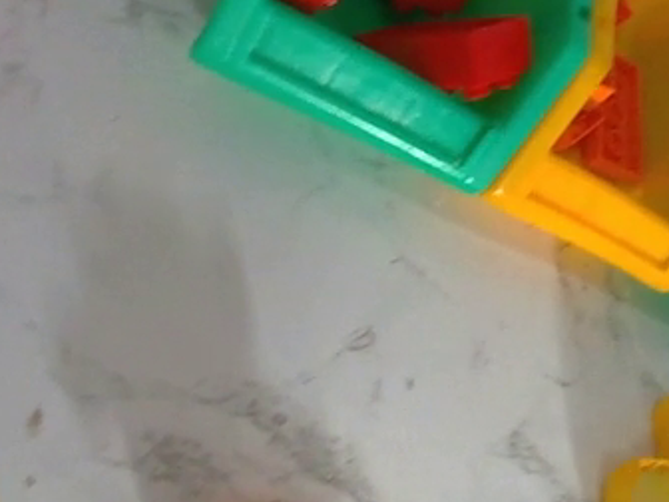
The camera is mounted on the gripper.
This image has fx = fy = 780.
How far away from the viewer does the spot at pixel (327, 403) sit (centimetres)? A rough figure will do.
About 28 centimeters.
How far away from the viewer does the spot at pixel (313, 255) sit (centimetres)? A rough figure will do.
About 29 centimeters.
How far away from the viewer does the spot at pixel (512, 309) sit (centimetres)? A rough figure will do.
About 34 centimeters.
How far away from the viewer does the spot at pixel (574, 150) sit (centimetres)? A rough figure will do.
About 36 centimeters.
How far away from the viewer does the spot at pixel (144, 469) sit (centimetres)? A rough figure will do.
About 24 centimeters.
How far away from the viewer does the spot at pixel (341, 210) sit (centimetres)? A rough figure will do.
About 30 centimeters.
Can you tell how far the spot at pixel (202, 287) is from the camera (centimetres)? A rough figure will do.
About 26 centimeters.
